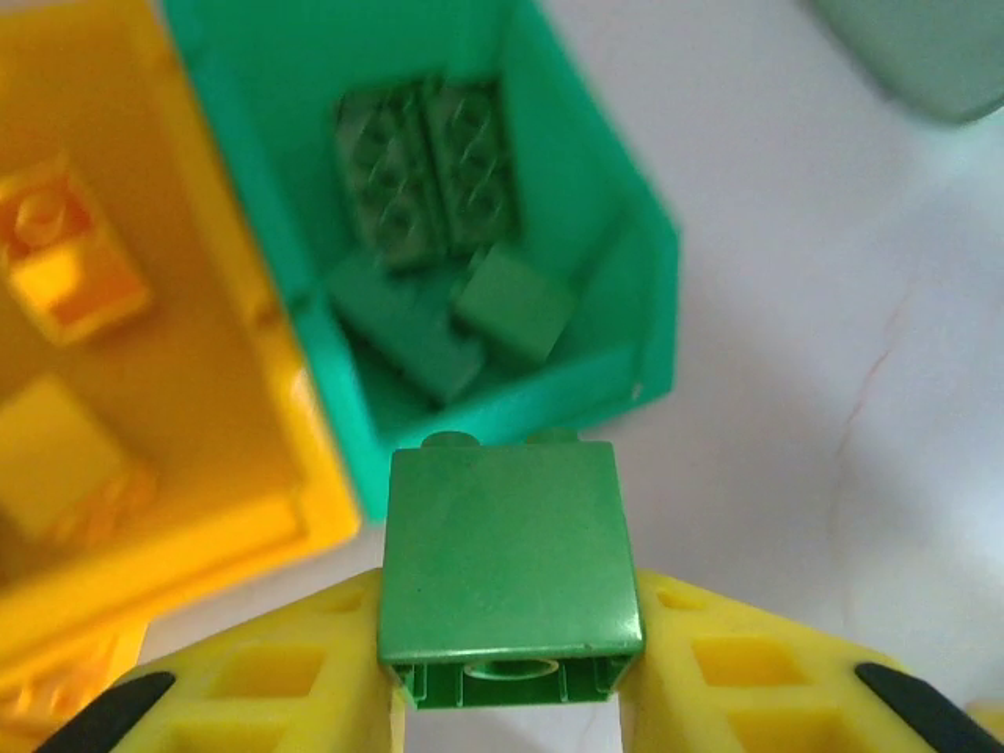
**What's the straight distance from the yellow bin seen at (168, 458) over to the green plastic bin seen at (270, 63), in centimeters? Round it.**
Around 15 cm, point to point.

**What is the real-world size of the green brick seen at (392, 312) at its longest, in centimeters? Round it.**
Looks like 6 cm.

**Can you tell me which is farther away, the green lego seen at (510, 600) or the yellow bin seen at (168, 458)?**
That's the yellow bin.

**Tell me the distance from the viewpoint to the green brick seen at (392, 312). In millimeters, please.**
Depth: 216 mm.

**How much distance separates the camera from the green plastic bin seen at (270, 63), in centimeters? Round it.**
It's roughly 23 cm from the lens.

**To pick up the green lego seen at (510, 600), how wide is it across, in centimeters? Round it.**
Best guess: 3 cm.

